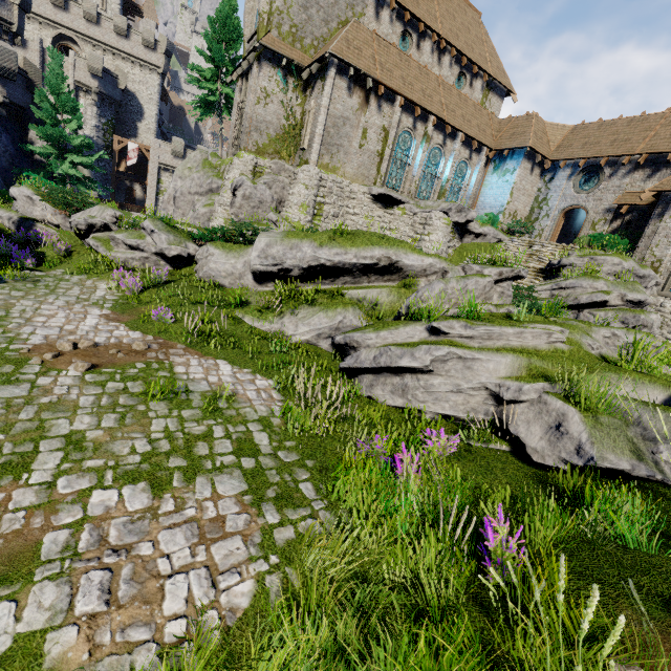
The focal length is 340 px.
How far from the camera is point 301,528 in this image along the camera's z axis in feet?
13.1

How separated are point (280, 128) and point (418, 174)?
991 cm

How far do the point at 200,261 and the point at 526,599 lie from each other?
546 inches

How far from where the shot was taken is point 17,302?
8.62 metres

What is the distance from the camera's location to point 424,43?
2411cm

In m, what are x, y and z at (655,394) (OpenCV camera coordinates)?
(5.61, 1.04, 5.88)

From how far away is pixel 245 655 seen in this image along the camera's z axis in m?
2.83

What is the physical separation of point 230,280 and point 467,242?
1688 centimetres

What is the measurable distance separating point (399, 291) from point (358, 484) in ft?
25.5

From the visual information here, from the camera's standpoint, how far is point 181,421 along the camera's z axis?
18.2ft

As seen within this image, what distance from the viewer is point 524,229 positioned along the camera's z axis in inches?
992

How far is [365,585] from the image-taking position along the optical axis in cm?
337

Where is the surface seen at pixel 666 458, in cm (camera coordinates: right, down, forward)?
(473, 176, 480)

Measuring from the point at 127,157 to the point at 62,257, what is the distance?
121 feet

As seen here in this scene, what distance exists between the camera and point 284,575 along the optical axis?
3461 millimetres

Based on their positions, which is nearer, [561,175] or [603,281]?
[603,281]

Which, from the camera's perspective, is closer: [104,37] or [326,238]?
[326,238]

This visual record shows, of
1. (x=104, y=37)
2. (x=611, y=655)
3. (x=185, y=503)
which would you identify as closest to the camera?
(x=611, y=655)

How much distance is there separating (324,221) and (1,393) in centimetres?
1838

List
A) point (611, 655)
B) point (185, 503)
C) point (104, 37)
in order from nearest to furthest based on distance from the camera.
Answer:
point (611, 655) → point (185, 503) → point (104, 37)

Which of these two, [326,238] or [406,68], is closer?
[326,238]

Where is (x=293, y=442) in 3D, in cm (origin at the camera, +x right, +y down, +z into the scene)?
(-74, 188, 586)

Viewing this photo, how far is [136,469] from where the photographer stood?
438cm
